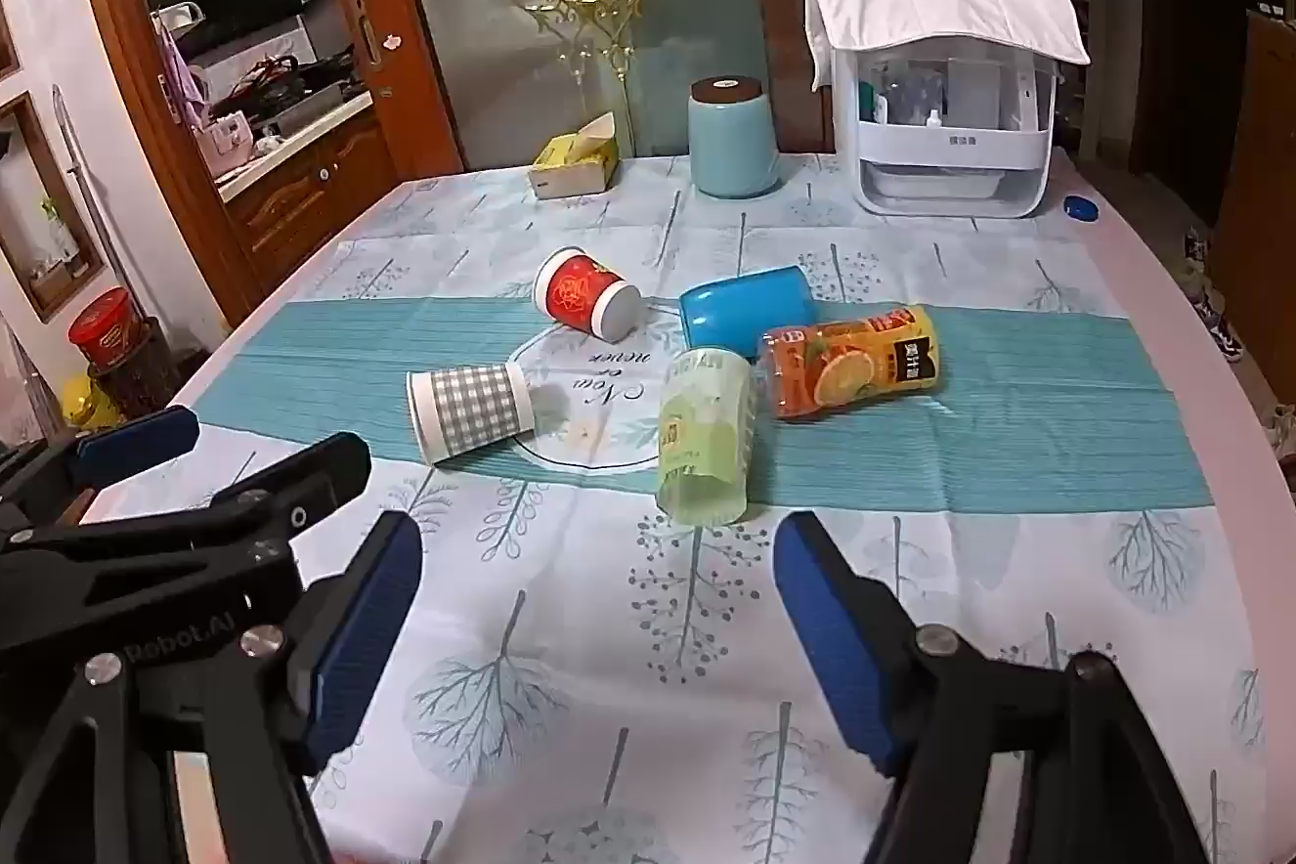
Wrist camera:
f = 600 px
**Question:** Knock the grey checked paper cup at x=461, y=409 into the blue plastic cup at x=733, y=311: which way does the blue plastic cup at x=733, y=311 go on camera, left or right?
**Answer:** right

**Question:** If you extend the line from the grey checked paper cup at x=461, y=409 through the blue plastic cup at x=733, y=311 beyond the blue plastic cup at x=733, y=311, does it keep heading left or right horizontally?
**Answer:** right

